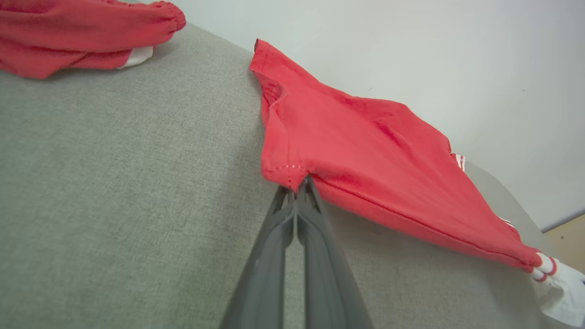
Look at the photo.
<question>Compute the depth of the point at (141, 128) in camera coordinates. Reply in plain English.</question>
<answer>Somewhere near 6.3 in.</answer>
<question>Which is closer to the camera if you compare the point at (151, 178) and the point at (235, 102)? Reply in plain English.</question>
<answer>Pretty sure it's the point at (151, 178).</answer>
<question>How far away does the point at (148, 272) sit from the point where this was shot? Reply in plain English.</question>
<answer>Close to 4.5 in.</answer>
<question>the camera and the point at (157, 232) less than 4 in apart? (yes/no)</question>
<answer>no</answer>
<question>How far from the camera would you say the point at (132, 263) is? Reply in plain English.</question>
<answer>About 4.5 in.</answer>
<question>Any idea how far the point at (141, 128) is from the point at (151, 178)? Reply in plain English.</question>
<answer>approx 1.7 in</answer>
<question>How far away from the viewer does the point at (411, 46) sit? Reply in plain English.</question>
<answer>Around 19.3 in.</answer>
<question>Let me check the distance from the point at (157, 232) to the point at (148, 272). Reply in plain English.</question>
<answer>About 0.8 in.</answer>
